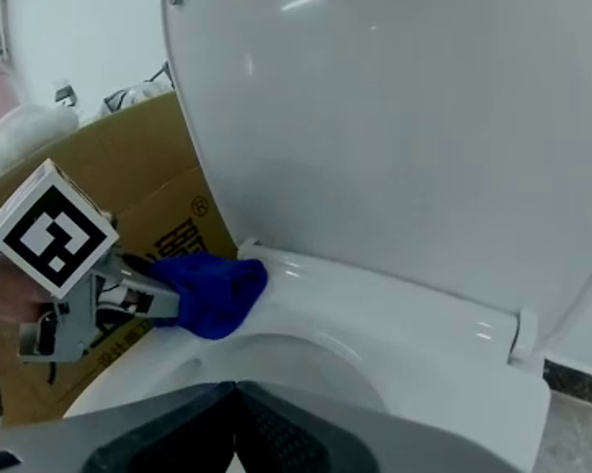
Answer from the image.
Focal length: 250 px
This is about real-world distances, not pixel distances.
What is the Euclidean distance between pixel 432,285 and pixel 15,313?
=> approx. 33.7 cm
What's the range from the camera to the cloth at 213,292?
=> approx. 22.4 cm
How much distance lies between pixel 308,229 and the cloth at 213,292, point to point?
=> approx. 11.1 cm
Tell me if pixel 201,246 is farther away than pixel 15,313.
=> yes
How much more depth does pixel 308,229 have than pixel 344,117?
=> approx. 7.9 cm
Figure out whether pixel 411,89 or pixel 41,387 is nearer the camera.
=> pixel 411,89
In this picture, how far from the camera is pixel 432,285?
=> approx. 19.5 cm
